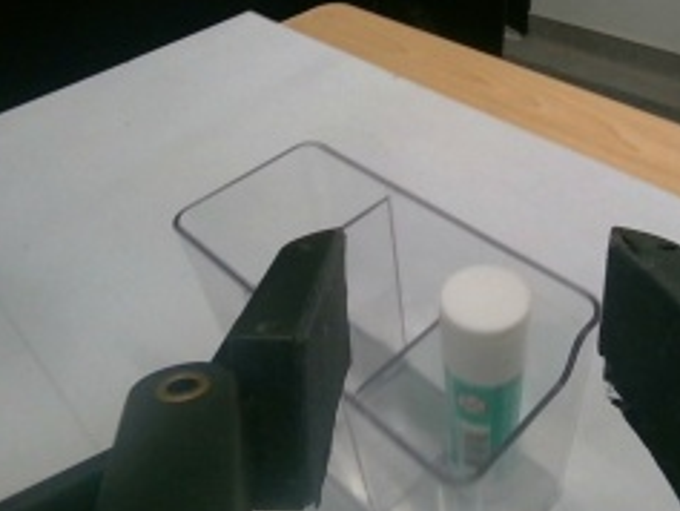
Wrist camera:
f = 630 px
is the spot at pixel (162, 130) further away than 110 centimeters from cam
nope
How far does the camera sit from the spot at pixel (7, 285)? Measure in cm.
It's 35.8 centimeters away.
Which is at a greater distance from the camera, the spot at pixel (107, 21) or the spot at pixel (50, 305)?
That's the spot at pixel (107, 21).
